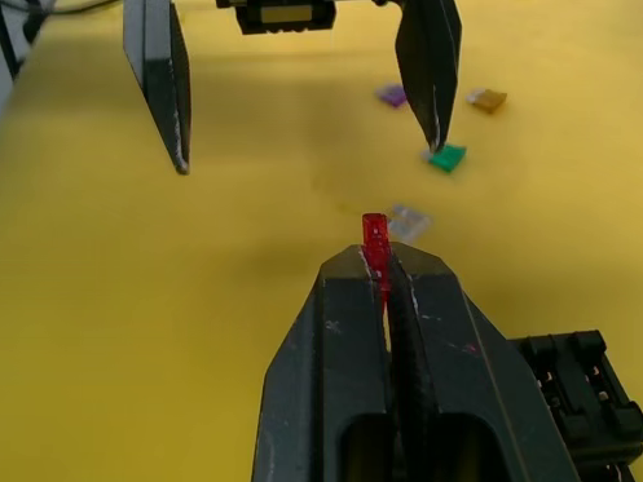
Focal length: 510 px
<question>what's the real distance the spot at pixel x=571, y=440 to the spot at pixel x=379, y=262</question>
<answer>8.4cm</answer>
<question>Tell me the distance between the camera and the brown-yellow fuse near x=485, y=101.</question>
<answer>26.3cm</answer>
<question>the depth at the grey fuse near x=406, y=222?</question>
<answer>20.6cm</answer>
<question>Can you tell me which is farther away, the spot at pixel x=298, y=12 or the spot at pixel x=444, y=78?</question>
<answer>The spot at pixel x=298, y=12</answer>
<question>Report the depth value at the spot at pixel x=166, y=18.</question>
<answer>14.3cm</answer>
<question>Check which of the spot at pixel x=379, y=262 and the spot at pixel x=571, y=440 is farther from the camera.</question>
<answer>The spot at pixel x=571, y=440</answer>
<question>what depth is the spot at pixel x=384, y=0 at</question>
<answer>18.4cm</answer>
